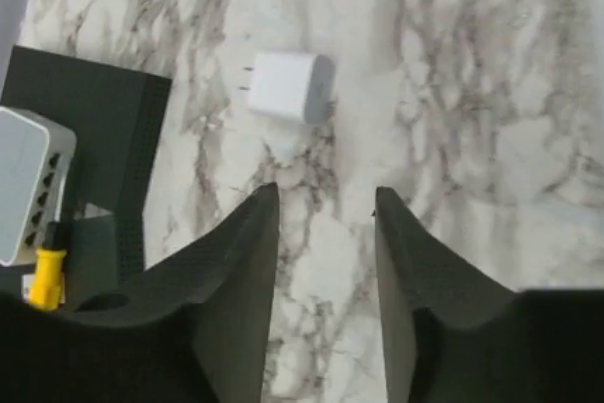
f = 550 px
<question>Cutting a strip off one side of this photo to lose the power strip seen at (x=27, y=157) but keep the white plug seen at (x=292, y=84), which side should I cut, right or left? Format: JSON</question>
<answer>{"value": "left"}</answer>
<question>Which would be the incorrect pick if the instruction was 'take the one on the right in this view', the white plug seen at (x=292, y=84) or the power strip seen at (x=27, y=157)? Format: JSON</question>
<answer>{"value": "the power strip"}</answer>
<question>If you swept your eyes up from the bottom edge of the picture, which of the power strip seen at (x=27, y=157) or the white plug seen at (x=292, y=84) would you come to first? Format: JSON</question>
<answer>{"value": "the power strip"}</answer>
